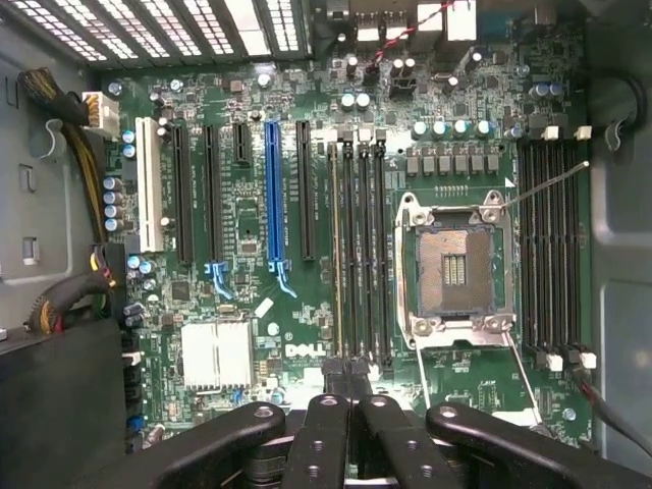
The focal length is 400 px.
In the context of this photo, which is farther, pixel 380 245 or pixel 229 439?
pixel 380 245

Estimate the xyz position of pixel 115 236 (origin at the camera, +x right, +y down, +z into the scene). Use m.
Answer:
(-0.142, -0.009, 0.270)

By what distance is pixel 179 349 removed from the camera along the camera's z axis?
27.1 cm

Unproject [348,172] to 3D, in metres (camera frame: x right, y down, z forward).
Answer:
(0.016, -0.050, 0.263)

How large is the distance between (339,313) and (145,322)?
0.132 m

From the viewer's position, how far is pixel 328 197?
26.6 cm

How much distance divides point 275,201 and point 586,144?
0.207 m

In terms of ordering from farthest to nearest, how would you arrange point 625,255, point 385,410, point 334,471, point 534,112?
point 534,112
point 625,255
point 385,410
point 334,471

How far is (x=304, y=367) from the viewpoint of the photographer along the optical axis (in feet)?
0.880

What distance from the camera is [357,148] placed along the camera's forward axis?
26.2 cm

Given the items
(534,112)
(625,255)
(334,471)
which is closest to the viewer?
(334,471)

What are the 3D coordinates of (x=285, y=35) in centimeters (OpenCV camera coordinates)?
(-2.3, -12.6, 23.4)

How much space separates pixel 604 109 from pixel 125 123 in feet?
1.022

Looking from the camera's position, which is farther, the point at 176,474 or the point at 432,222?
the point at 432,222

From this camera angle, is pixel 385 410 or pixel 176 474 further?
pixel 385 410

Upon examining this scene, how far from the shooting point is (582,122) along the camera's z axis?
0.861 ft

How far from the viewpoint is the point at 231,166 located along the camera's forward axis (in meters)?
0.268

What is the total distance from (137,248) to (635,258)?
307 millimetres

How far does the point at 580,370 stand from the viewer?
0.246 metres

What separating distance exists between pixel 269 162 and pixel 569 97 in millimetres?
203

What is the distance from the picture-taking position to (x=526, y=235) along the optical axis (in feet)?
0.852

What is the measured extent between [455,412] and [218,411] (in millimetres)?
210

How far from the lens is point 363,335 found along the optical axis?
264 mm
